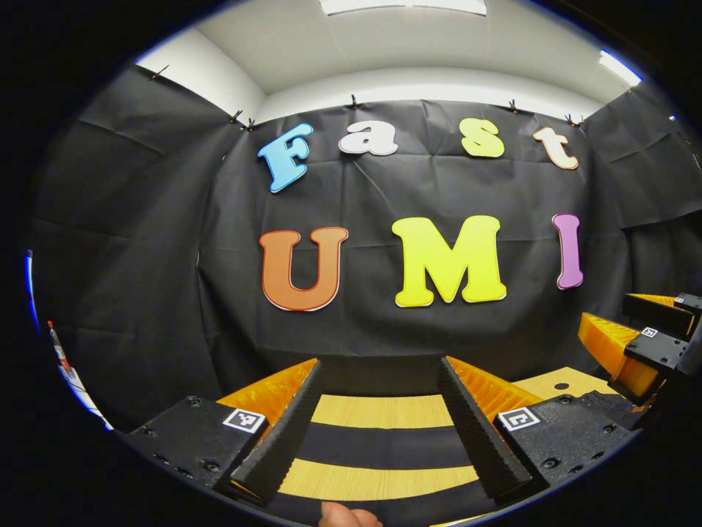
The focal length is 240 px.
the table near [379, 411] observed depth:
54.8 centimeters.
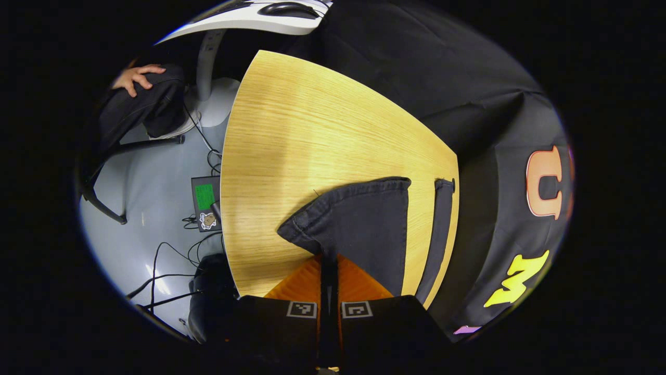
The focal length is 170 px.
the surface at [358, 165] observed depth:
18.1 centimeters.
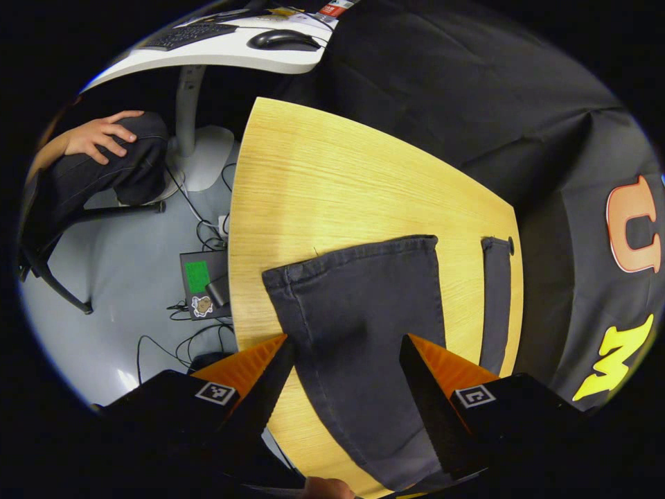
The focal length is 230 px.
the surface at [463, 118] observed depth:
51.8 centimeters.
